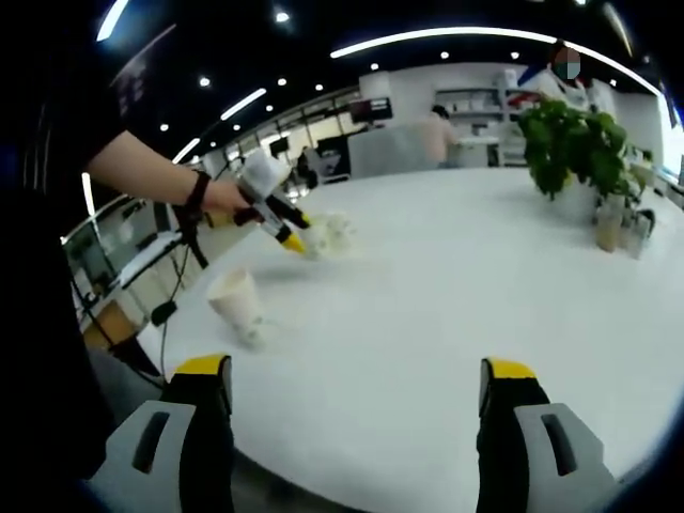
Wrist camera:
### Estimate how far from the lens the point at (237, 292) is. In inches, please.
10.3 in

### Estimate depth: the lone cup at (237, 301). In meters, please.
0.264 m

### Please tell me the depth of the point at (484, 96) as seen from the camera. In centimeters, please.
317.8 cm

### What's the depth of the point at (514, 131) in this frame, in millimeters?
1820 mm

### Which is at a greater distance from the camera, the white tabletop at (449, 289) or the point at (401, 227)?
the point at (401, 227)

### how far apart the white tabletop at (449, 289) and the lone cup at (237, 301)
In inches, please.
11.8 in

